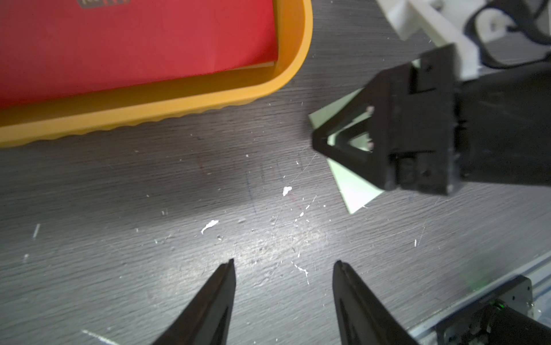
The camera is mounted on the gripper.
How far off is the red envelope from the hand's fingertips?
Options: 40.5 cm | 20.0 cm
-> 20.0 cm
